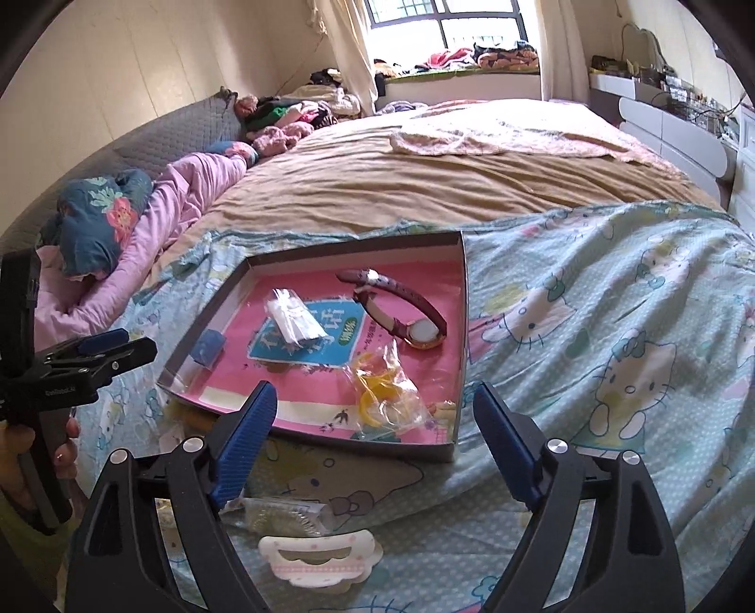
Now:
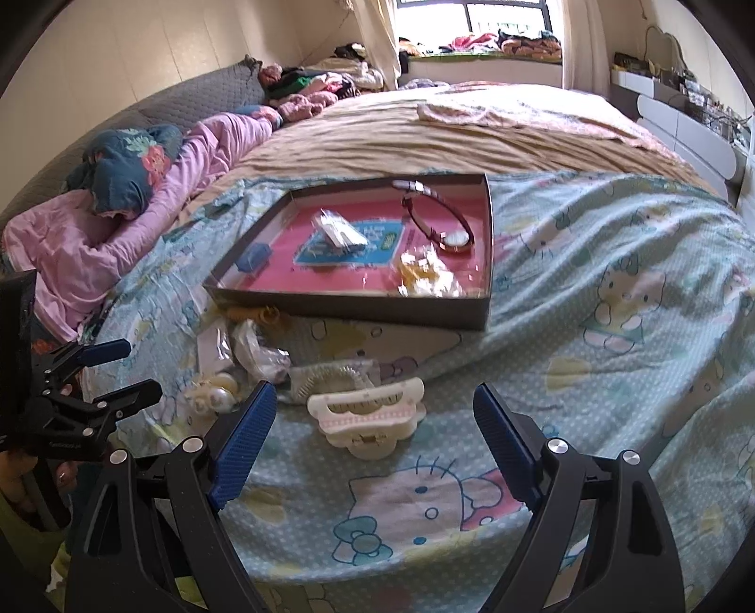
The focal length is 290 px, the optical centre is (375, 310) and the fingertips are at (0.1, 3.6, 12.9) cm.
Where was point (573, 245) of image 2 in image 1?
[568, 326]
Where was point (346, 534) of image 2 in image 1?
out of view
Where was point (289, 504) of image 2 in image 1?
out of view
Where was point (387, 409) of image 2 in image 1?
[336, 562]
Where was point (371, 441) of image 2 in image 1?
[322, 588]
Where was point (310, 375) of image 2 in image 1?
[261, 511]
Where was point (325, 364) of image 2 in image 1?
[275, 504]
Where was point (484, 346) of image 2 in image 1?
[449, 489]
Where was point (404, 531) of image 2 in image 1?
out of view
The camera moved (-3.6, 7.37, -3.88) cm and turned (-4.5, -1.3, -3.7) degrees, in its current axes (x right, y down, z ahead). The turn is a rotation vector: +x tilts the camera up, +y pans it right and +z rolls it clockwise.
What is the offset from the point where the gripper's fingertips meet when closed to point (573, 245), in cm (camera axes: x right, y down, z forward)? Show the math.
Match in image 1: (568, 326)
Lens distortion: too large to triangulate
Depth ≈ 23.6 cm
Right of the camera ≈ 19.9 cm
Down from the camera ≈ -6.5 cm
From the fingertips = (right, down, depth) - fingertips = (19.9, -6.5, 23.6) - (0.1, 3.6, 12.9) = (19.8, -10.1, 10.7) cm
Between the fingers? no
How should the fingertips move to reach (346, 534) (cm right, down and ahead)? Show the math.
Match in image 1: out of view, so can't triangulate
Depth ≈ 13.4 cm
Right of the camera ≈ -1.7 cm
Down from the camera ≈ 13.3 cm
From the fingertips = (right, down, depth) - fingertips = (-1.7, 13.3, 13.4) - (0.1, 3.6, 12.9) = (-1.8, 9.7, 0.5) cm
Between the fingers? no
